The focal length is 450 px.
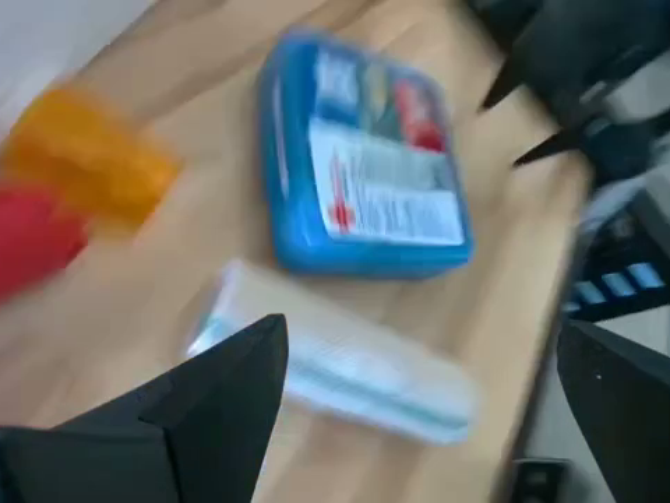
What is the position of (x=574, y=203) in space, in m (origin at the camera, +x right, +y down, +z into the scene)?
(0.285, -0.057, 0.510)

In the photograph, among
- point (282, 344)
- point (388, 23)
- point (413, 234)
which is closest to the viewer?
point (282, 344)

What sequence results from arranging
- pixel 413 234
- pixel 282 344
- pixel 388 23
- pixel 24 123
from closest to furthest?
pixel 282 344
pixel 24 123
pixel 413 234
pixel 388 23

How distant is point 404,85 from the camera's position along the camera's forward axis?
336 millimetres

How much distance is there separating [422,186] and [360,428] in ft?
0.531

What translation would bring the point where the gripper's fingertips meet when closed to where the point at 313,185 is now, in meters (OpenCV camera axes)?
(-0.033, -0.058, 0.156)

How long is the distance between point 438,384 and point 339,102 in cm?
18.8

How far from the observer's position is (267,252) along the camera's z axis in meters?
0.286

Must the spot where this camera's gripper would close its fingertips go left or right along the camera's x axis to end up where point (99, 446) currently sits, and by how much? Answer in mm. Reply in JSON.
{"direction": "left", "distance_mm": 45}

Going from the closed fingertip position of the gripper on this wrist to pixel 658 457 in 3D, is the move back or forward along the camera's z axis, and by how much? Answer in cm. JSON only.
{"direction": "back", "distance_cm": 4.1}

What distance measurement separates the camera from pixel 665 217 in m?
0.568

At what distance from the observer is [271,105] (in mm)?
289

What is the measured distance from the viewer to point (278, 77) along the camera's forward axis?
290mm

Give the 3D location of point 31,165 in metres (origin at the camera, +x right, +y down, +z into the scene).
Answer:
(-0.132, -0.037, 0.211)

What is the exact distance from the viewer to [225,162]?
0.958 ft

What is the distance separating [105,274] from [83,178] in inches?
1.86

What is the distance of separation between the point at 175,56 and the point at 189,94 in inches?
1.07

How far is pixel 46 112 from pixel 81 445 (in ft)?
0.697

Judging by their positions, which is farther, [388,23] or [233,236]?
[388,23]

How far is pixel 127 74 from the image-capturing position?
0.906 feet

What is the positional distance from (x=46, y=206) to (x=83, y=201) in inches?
0.81

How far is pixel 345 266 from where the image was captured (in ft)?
0.903

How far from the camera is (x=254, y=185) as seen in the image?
29.8cm

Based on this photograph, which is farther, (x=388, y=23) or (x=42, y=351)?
(x=388, y=23)

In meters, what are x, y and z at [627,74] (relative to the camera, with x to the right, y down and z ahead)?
(0.213, -0.129, 0.308)

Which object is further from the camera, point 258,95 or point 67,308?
point 258,95

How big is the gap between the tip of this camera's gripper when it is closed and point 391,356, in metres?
0.156
